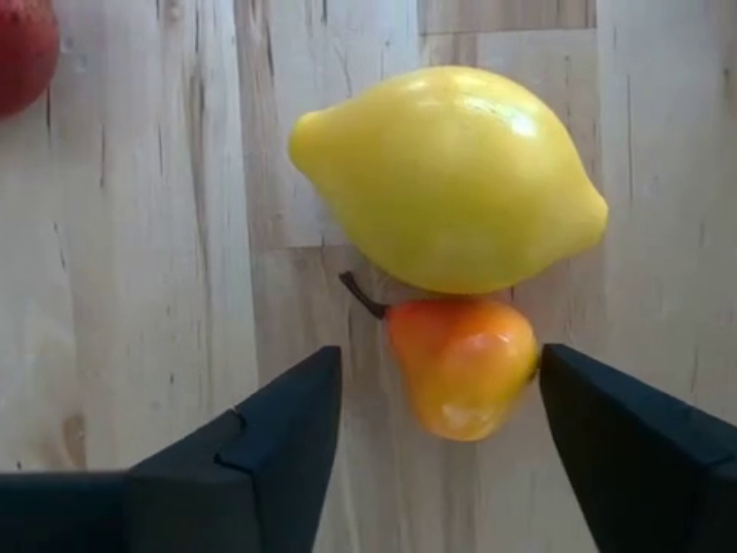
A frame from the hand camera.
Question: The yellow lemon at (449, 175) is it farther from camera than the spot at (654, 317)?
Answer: No

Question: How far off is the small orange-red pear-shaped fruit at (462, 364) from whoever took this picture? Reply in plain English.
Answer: It's roughly 10.1 centimeters from the lens.

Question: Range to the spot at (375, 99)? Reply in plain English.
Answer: The depth is 9.6 centimeters.

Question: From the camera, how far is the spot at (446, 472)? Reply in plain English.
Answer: The camera is 12.8 centimeters from the spot at (446, 472).

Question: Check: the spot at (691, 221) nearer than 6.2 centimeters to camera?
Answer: No

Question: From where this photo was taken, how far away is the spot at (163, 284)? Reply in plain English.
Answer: Around 12.8 centimeters.

